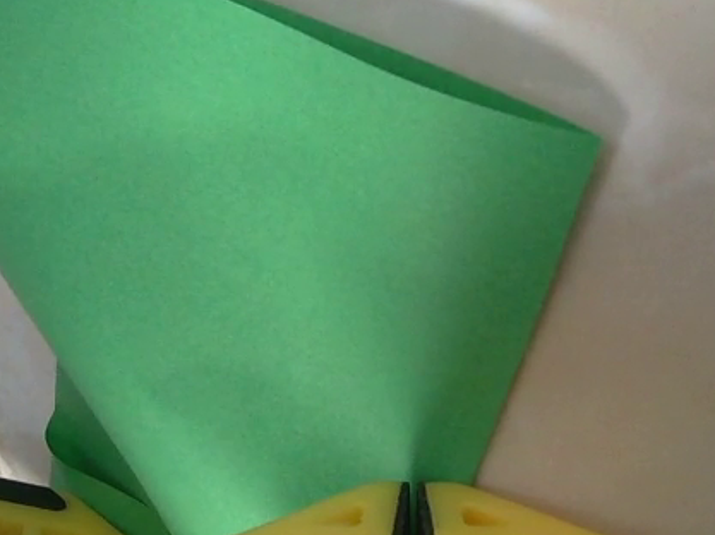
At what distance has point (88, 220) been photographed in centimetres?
12.2

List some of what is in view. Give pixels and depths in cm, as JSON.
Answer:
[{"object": "sheet", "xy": [259, 252], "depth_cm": 9.8}]

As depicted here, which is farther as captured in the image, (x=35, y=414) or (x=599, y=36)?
(x=35, y=414)

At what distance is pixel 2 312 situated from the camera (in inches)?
6.42

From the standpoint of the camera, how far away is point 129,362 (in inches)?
5.00

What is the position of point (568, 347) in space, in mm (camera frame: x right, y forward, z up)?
(24, 75, -9)

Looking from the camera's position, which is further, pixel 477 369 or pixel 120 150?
pixel 120 150

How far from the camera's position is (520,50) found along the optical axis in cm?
7.0

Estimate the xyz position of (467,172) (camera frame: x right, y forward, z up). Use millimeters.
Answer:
(12, 75, 11)

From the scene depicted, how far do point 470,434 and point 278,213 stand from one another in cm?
3.9

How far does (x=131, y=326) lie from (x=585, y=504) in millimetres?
83

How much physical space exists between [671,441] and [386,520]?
3.3cm

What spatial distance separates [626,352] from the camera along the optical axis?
0.070 m

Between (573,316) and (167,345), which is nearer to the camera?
(573,316)

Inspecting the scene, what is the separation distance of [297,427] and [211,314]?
2.2 centimetres

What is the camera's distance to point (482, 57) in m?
0.073

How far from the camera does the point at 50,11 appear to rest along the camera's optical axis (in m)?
0.115

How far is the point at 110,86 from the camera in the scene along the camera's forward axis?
10.9 cm
